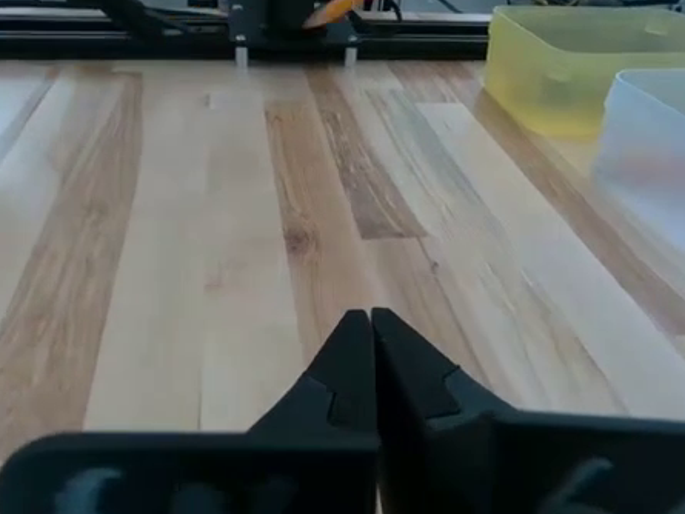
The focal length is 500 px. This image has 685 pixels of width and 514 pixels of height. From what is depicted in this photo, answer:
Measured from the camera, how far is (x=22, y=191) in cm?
29.1

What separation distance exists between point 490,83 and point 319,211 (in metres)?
0.263

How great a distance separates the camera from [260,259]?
0.871 ft

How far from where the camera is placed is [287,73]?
0.472 m

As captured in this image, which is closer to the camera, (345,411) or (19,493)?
(19,493)

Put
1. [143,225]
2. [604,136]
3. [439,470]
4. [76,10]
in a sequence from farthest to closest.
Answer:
[76,10], [604,136], [143,225], [439,470]

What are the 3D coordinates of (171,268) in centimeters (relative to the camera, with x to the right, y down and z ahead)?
(-8.9, 0.6, 25.3)

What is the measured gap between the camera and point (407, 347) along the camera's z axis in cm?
8.7

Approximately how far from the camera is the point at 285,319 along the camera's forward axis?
0.235 meters

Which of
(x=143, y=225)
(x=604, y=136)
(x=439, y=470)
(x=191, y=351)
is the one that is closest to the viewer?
(x=439, y=470)

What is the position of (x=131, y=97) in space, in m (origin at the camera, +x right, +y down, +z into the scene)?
(-0.177, -0.133, 0.403)

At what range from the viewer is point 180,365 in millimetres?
209

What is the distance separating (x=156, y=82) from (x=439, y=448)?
44.9cm

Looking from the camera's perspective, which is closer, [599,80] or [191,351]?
[191,351]

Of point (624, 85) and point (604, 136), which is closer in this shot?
point (624, 85)

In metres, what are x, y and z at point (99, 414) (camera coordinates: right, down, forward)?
(-0.095, 0.061, 0.187)

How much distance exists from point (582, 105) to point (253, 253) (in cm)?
29.2

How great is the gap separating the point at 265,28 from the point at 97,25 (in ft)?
0.538

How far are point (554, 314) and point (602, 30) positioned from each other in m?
0.370

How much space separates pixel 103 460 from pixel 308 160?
326mm

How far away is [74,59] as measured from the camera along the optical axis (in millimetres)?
457

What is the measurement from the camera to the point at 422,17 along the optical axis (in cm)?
61.8

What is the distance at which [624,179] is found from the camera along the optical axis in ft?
1.136
